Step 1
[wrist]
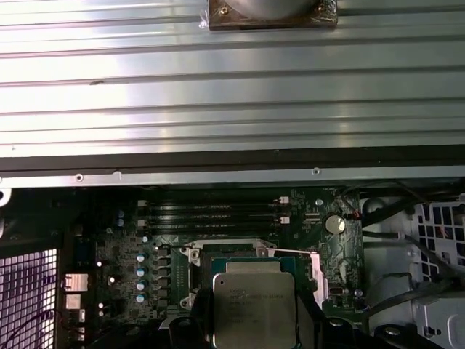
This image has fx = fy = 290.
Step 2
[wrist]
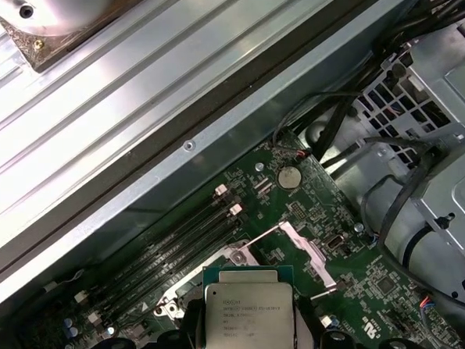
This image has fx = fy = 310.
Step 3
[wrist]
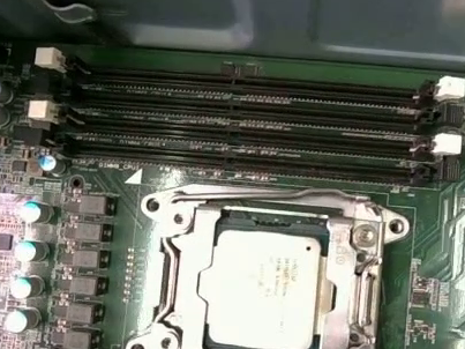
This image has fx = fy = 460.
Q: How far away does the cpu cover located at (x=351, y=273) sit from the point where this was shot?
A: Estimated at 16.1 cm.
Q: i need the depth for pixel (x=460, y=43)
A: It's 15.9 cm away.
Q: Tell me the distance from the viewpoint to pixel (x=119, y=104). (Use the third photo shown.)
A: 18.7 cm from the camera.
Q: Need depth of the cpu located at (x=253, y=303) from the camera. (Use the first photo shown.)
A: It's roughly 13.4 cm from the lens.
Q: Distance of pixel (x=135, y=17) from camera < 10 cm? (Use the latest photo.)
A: no
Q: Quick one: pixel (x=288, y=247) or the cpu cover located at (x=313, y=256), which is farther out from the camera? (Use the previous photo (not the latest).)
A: Farther: pixel (x=288, y=247)
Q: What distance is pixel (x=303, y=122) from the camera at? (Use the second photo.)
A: It's about 29.6 cm away.
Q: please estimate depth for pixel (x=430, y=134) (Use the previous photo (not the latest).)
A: The depth is 22.9 cm.
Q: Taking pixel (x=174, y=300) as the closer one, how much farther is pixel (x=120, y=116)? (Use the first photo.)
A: About 4.6 cm.
